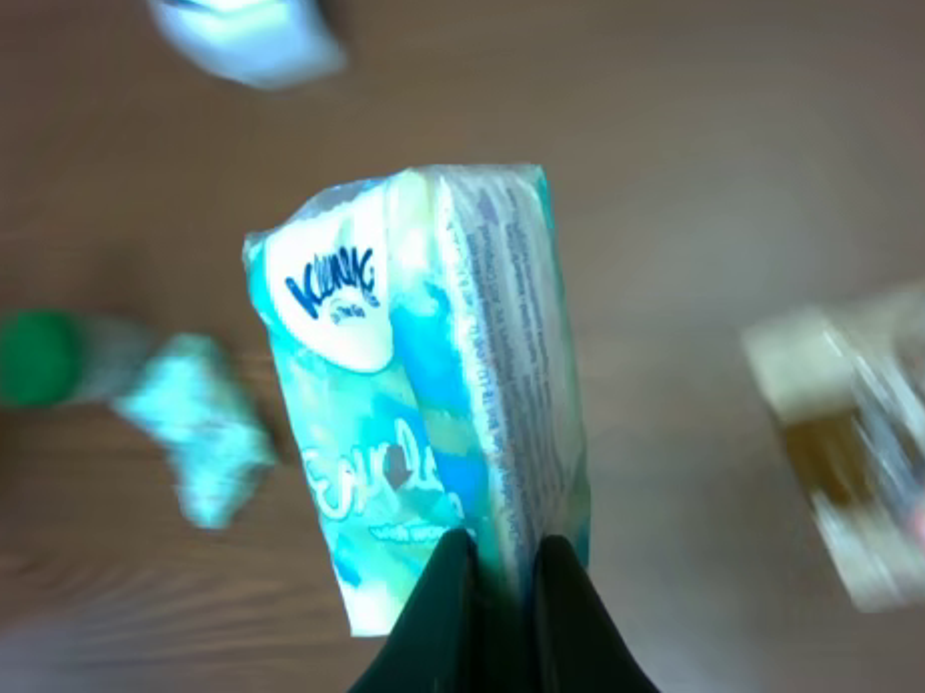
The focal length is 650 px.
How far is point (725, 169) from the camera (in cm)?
40.0
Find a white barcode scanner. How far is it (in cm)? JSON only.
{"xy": [239, 19], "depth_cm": 43.5}
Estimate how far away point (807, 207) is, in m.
0.385
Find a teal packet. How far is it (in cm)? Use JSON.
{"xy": [403, 275], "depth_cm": 8.1}
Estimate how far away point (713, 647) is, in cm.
38.3
